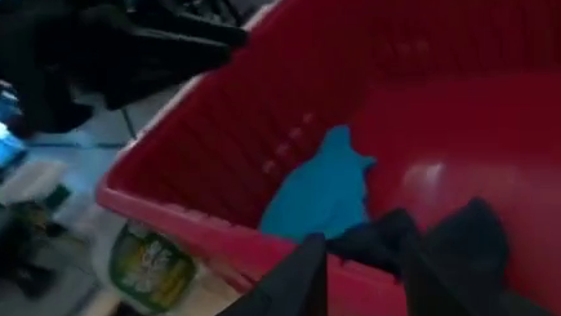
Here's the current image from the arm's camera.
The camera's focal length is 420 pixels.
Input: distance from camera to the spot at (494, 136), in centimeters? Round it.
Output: 45 cm
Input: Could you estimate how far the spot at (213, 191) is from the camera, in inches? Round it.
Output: 20 in
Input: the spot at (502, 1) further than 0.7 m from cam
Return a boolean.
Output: False
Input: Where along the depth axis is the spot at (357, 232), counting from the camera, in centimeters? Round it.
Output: 37 cm
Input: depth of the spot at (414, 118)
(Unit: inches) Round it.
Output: 22 in
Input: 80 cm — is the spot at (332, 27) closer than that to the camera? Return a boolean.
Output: True
